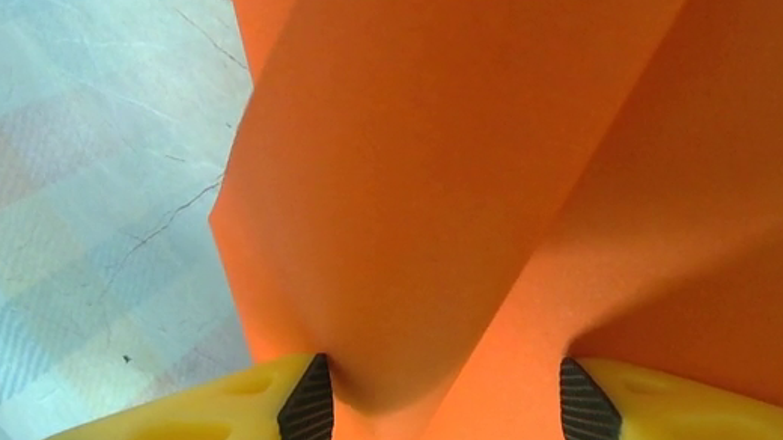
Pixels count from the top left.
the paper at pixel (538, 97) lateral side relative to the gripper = right
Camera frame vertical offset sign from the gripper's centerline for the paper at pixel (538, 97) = up
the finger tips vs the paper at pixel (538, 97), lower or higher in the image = lower
